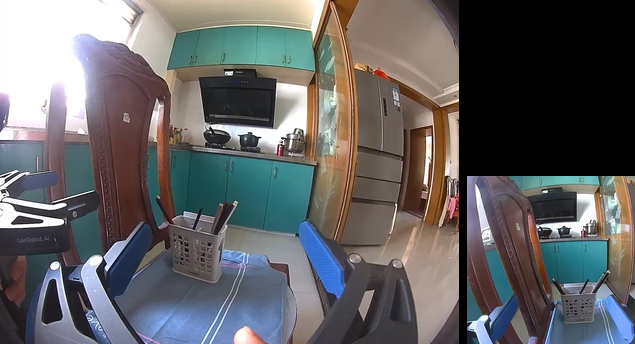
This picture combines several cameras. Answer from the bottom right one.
Estimate the camera's range to point (x=559, y=200). Measure in millimetres. Leave out the unit.
1799
In this picture, how far from the camera is point (x=624, y=239), in millimetres? Leave out the unit.
1059
Check whether the distance from the camera to point (x=554, y=203) exceeds 3000 mm. Answer yes or no.
No.
Compute the depth of point (x=589, y=296) in camera coordinates. Measure in millimetres. Leave out the unit.
368
How far does point (x=527, y=321) lie from the point of view of this shot, in millimetres? Leave out the unit.
257
Any idea how far point (x=559, y=200) is from point (x=624, y=239), in millimetres? Leave out the unit.
1341
Identify whichever of point (x=480, y=305) and point (x=486, y=244) lies farther from the camera.
point (x=486, y=244)
